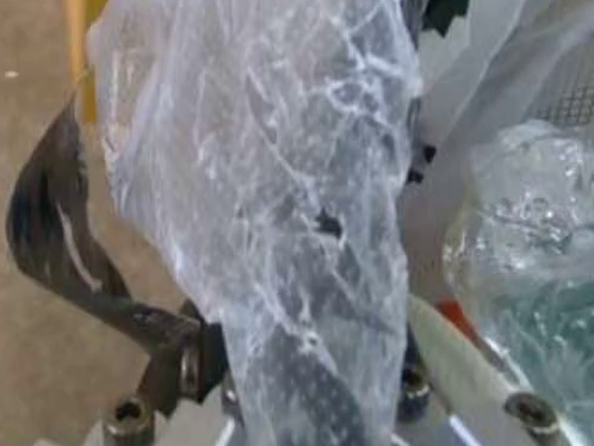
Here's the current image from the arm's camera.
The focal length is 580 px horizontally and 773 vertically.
### Okay, point x=35, y=307 versus point x=32, y=39: which one's closer to the camera?
point x=35, y=307

### point x=69, y=381 further than 20 cm from cam
(Y/N)
Y

### What depth does the camera see point x=36, y=86 at? In centimeters, please.
approx. 49.9 cm

### Please estimate how far point x=32, y=39 lies from point x=69, y=381. In centimeters, please.
approx. 24.5 cm

### the depth at point x=50, y=397? In centimeters, please.
approx. 41.6 cm

### Taking depth into account, what's the distance between point x=36, y=86 and point x=35, y=307? In centimeters, please.
approx. 15.7 cm

### In the actual world, point x=47, y=316 is how far from point x=50, y=397? In centimeters, please.
approx. 4.8 cm

